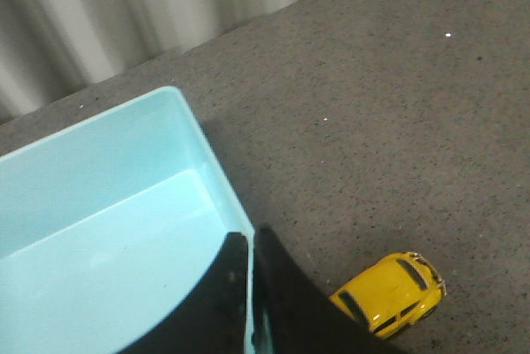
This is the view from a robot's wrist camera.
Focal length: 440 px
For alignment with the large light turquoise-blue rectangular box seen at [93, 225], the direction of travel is left.
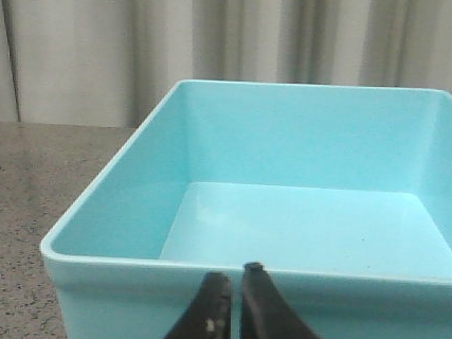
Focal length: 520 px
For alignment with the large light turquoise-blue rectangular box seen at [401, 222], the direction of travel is right.
